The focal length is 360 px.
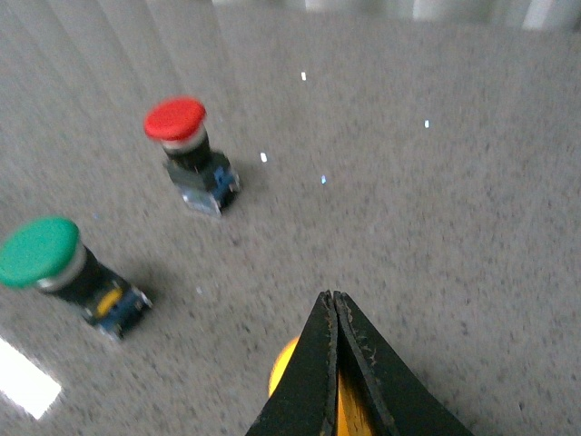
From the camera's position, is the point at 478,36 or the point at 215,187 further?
the point at 478,36

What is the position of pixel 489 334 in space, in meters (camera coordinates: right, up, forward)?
(0.100, -0.057, 0.181)

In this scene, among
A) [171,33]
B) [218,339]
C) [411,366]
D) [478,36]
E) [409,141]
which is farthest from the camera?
[171,33]

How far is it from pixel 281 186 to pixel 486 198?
13.7 cm

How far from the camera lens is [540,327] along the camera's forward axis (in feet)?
0.588

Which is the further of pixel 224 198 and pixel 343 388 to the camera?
pixel 224 198

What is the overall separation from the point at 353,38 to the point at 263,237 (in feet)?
0.849

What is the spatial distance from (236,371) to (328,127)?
19.9 cm

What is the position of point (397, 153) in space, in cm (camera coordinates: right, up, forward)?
(7.9, 5.1, 26.8)

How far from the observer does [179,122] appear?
0.673ft

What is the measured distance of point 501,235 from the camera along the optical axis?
214mm

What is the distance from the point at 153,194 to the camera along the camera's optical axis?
0.279 m

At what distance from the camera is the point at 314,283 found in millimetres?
213

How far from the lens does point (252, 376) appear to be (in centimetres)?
18.6

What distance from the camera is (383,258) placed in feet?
0.709

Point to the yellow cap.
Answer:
(280, 367)

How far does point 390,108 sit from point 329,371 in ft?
0.892

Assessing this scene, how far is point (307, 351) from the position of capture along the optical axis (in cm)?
7.4
